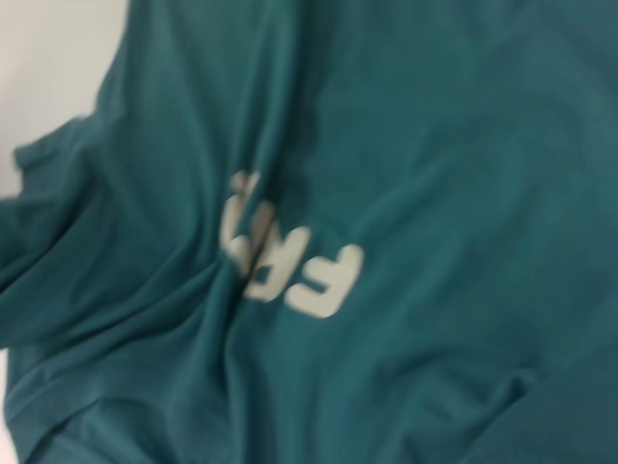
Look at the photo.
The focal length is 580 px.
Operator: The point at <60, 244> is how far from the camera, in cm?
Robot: 40.2 cm.
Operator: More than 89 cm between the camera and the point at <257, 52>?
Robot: No
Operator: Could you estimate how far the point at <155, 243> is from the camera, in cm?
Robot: Close to 39.0 cm.
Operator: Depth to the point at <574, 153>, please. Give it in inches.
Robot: I'd say 12.0 in.
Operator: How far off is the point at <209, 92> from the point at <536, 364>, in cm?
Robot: Just about 27.2 cm.
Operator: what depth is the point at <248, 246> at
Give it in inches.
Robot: 13.4 in, roughly.
